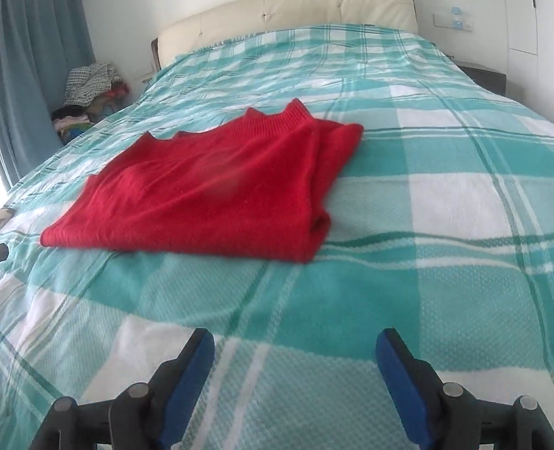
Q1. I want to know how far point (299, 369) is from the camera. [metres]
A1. 0.114 m.

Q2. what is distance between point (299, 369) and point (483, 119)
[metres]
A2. 0.350 m.

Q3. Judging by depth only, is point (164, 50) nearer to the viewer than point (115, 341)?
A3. No.

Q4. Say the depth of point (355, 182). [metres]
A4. 0.236 m.

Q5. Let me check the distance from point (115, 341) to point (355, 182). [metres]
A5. 0.220 m.

